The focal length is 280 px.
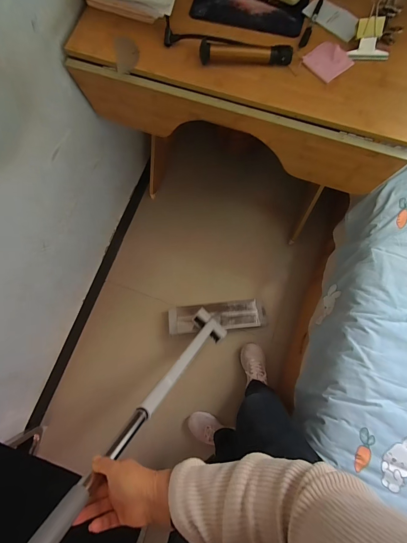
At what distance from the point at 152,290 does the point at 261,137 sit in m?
0.94

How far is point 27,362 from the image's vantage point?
37.29 inches

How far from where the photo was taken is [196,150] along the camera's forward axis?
1309mm

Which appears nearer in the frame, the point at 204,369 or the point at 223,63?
the point at 223,63

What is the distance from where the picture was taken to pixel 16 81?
0.56 metres

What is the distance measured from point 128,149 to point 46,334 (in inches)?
29.88

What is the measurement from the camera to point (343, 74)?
0.58 metres

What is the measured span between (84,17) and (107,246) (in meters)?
0.74

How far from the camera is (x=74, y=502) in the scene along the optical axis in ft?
1.16

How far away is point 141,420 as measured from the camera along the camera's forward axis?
20.09 inches

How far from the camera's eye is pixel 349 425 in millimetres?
693

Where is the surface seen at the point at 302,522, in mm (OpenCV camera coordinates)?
(91, 231, 253)

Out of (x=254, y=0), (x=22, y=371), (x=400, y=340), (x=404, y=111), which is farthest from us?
(x=22, y=371)

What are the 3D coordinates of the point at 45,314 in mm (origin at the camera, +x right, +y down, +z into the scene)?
(-552, 148, 959)

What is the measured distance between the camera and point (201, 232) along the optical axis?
143.7 centimetres

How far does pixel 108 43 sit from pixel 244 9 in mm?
323

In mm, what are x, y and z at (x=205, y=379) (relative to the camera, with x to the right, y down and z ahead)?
(10, 458, 1171)

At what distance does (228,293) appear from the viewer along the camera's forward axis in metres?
1.43

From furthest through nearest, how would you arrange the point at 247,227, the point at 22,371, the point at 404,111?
the point at 247,227 → the point at 22,371 → the point at 404,111

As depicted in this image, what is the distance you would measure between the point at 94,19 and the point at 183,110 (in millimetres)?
289

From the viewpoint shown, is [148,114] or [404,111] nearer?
[404,111]

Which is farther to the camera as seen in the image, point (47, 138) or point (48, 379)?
point (48, 379)

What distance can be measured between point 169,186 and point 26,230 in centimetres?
78.4
